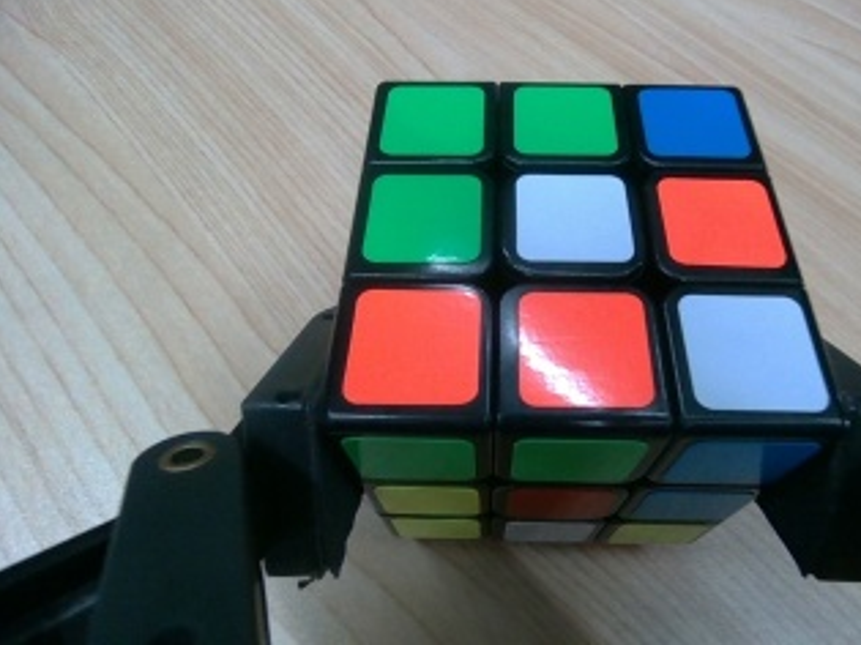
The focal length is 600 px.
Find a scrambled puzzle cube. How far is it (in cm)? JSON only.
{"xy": [580, 378], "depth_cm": 6.7}
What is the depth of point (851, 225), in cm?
16.3
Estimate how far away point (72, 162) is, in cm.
15.6
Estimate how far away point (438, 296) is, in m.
0.072
